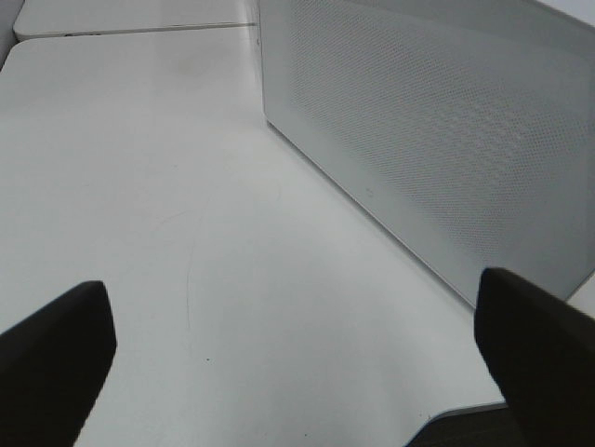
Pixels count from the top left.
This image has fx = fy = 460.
On which side, left or right, of the fingers is the microwave at pixel column 437, row 131?
Options: right | left
Answer:
right
Give the depth of the microwave at pixel column 437, row 131 relative to the camera.
Options: 32.3 cm | 15.9 cm | 3.8 cm | 7.8 cm
Answer:
32.3 cm
